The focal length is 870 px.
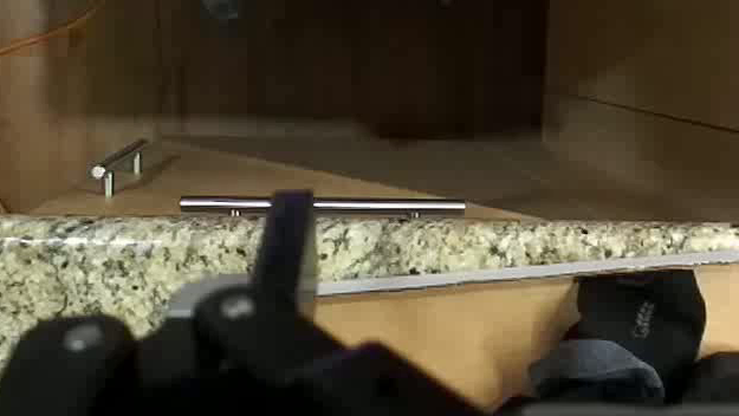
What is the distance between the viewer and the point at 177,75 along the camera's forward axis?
4.457 feet

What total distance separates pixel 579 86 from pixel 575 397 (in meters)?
0.674

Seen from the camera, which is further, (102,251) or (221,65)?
(221,65)

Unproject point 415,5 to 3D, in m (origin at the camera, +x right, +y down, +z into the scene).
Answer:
(0.073, -0.320, 1.344)

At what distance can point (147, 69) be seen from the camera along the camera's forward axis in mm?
1354

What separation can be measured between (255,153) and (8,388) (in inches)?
47.91

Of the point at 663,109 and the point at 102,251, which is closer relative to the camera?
the point at 102,251

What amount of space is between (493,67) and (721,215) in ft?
2.663

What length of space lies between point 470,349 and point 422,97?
878 mm

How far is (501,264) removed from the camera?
54.0cm

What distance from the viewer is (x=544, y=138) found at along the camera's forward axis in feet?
4.391

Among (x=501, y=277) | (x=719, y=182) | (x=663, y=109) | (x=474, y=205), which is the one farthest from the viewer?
(x=663, y=109)

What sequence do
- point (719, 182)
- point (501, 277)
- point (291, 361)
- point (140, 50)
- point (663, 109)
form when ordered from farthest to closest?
point (140, 50), point (663, 109), point (719, 182), point (501, 277), point (291, 361)

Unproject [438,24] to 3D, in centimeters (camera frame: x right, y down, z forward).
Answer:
(10.9, -29.2, 135.4)

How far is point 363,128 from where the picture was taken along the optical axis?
1.393m

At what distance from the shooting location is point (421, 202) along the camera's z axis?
584 millimetres

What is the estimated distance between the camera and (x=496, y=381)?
1.824 feet

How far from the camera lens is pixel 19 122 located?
1.362 metres

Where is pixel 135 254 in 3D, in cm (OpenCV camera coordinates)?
(-14.1, 2.8, 53.3)

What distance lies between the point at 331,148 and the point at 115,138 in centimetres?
34.9

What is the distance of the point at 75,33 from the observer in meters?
1.339

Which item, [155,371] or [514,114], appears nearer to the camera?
[155,371]

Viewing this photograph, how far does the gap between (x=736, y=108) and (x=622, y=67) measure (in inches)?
11.59
